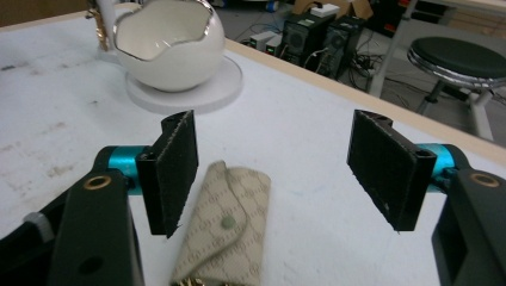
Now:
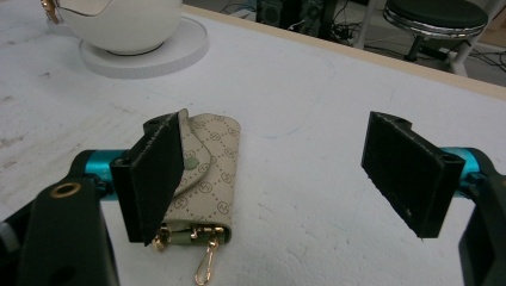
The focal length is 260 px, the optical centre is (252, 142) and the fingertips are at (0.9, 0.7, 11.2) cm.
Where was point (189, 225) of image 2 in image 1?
[223, 283]
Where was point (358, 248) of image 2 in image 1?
out of view
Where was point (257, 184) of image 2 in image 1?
[283, 241]
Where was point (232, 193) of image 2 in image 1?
[261, 252]
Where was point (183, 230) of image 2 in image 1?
out of view
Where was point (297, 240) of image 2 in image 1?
out of view
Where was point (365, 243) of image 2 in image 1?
out of view
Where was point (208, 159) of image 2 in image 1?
[243, 219]
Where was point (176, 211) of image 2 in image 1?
[212, 270]
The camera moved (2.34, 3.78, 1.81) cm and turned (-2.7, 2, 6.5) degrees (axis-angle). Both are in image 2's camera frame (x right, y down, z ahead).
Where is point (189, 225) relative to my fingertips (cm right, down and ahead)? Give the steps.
In image 1: (223, 283)
Lens distortion: small
With the camera's turn undone = (223, 283) rotated by (2.7, -2, -6.5) degrees = (230, 271)
Disparity in y = 271 - 225 = 46 px
Pixels from centre = 271 - 142 = 129 px
Depth = (focal length * move down - pixels from centre * move ahead) / disparity = (260 * 3.78 - 129 * 1.81) / 46 = (982.8 - 233.49) / 46 = 749.31 / 46 = 16.3 cm
Right of the camera = (x - centre x) * depth / focal length = (189 - 252) * 16.3 / 260 = -3.9 cm
Down from the camera = (y - centre y) * depth / focal length = (225 - 142) * 16.3 / 260 = 5.2 cm
From the fingertips = (right, down, depth) - fingertips = (-3.9, 5.2, 16.3) - (0.9, 0.7, 11.2) = (-4.8, 4.5, 5.1) cm
Between the fingers? no
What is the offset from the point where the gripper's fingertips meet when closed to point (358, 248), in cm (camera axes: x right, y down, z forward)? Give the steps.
In image 1: out of view, so can't triangulate
Depth ~ 17.1 cm
Right of the camera = (x - centre x) * depth / focal length = (358 - 252) * 17.1 / 260 = 7.0 cm
Down from the camera = (y - centre y) * depth / focal length = (248 - 142) * 17.1 / 260 = 7.0 cm
From the fingertips = (right, down, depth) - fingertips = (7.0, 7.0, 17.1) - (0.9, 0.7, 11.2) = (6.1, 6.3, 5.9) cm
Between the fingers? no
